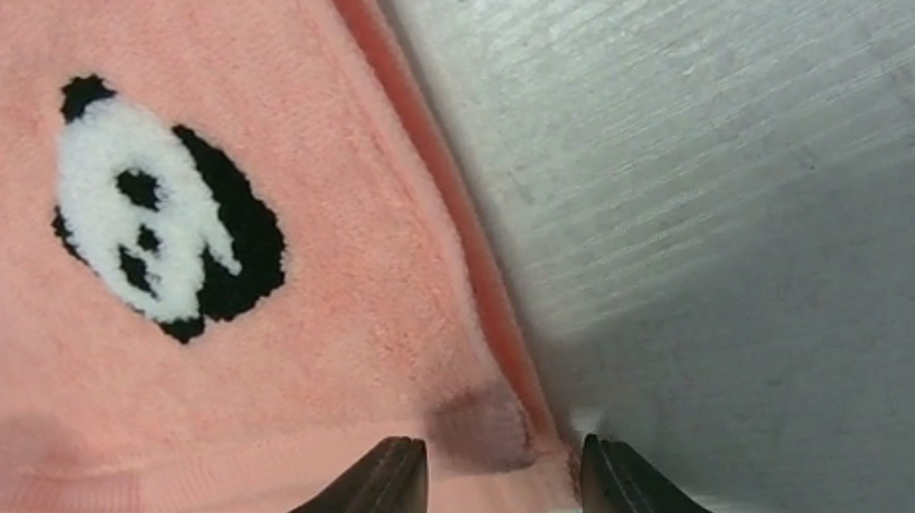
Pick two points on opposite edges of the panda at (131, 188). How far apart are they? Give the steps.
Real size ≈ 5.5 cm
Opposite edges: (65, 125), (255, 305)
Size in pixels = √((255 - 65)² + (305 - 125)²) = 262 px
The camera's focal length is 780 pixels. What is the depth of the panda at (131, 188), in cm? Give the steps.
Distance = focal length · real size / size in pixels = 780 · 5.5 / 262 = 16.4 cm
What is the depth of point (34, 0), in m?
0.148
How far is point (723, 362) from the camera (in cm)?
13.1
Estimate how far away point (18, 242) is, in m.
0.193
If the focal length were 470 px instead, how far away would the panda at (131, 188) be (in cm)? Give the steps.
Distance = focal length · real size / size in pixels = 470 · 5.5 / 262 = 9.9 cm
